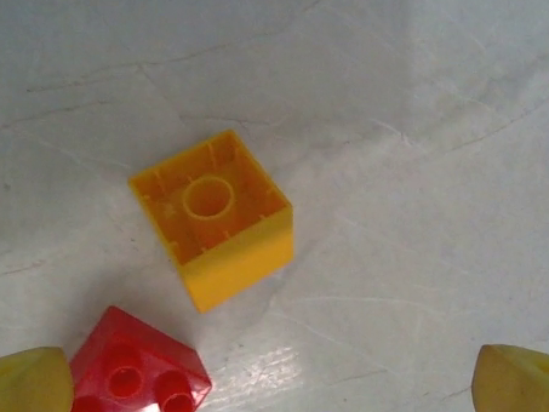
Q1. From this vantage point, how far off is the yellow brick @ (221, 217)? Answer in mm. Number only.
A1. 117

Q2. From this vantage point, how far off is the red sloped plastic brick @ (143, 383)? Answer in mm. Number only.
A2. 118

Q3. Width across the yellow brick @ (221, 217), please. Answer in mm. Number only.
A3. 30

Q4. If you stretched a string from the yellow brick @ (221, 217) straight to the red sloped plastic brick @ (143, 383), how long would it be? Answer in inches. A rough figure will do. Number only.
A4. 2

